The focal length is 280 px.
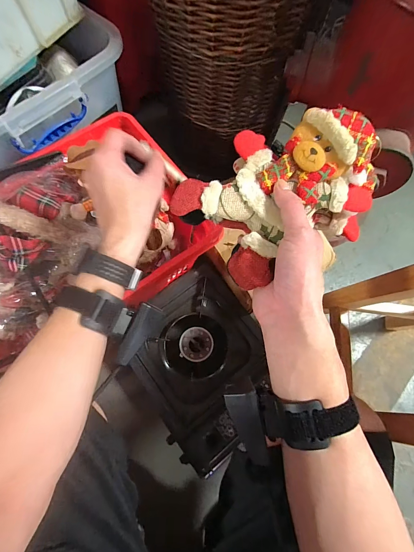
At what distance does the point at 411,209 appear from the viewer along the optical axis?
744 mm

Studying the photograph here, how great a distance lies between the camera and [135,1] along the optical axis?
0.620 m

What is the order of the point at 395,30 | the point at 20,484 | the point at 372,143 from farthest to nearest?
the point at 395,30 > the point at 372,143 > the point at 20,484

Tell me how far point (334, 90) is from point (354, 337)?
0.523 m

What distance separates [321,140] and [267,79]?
366 millimetres

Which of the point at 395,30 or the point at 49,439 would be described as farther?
the point at 395,30

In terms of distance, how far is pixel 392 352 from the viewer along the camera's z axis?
0.642 meters

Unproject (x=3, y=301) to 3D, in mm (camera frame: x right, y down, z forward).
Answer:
(-318, 39, 430)

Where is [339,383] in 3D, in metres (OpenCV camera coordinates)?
(0.106, 0.085, 0.219)

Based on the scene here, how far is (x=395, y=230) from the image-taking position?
758 mm

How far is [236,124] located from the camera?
0.616m

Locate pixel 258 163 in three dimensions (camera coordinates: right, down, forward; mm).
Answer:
(49, -109, 266)

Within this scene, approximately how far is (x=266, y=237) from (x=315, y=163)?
0.262 feet

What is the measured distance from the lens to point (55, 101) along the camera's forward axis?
17.36 inches

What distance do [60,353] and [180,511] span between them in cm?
51.7

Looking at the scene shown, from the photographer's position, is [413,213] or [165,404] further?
[413,213]

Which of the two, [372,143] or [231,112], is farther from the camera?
[231,112]

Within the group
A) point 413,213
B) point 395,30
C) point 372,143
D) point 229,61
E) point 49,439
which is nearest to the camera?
point 49,439

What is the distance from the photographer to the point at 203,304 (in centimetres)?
59.6

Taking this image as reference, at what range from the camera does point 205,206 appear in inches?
10.31

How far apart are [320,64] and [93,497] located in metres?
0.665

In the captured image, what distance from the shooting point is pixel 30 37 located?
441 mm

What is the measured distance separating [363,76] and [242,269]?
369mm
